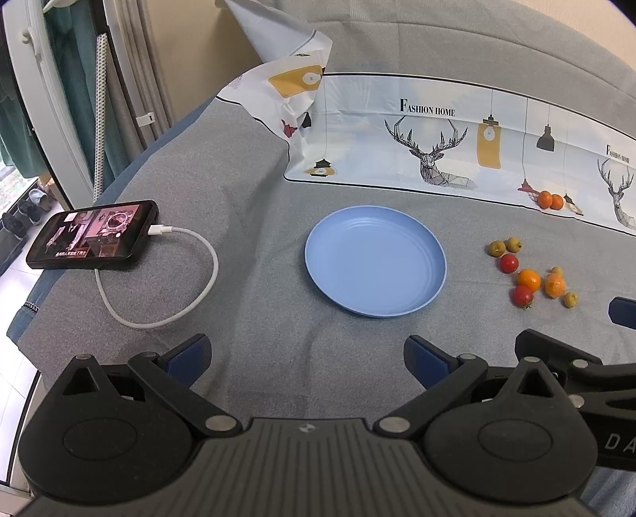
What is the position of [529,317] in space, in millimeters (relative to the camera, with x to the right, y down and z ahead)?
(313, 74, 334)

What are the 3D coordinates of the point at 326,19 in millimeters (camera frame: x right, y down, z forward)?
(32, -506, 452)

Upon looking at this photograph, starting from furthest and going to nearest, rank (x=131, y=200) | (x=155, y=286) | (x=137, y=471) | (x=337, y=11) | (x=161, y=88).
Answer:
(x=161, y=88)
(x=337, y=11)
(x=131, y=200)
(x=155, y=286)
(x=137, y=471)

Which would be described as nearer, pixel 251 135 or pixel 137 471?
pixel 137 471

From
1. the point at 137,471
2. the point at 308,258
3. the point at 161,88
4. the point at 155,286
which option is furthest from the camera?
the point at 161,88

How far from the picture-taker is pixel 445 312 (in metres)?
0.354

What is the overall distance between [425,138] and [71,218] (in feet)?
2.152

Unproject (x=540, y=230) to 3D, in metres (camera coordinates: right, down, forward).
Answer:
(0.444, -0.069, 0.441)

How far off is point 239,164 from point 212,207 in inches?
3.62

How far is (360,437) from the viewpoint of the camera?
5.6 cm

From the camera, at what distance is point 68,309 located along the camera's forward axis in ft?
0.596

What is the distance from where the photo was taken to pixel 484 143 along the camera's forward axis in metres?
0.545

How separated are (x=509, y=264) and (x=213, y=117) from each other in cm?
50.4

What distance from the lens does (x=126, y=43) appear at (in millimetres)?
442

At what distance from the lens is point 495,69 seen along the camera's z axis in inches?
17.27

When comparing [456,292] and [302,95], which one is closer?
[456,292]

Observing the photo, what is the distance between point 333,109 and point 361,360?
515 mm

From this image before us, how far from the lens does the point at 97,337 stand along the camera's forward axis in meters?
0.179

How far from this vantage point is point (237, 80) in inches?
17.56

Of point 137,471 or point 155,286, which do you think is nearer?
point 137,471

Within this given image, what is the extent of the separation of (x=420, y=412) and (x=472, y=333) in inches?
12.85

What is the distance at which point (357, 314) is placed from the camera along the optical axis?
0.354m

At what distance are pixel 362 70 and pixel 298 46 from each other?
143 mm
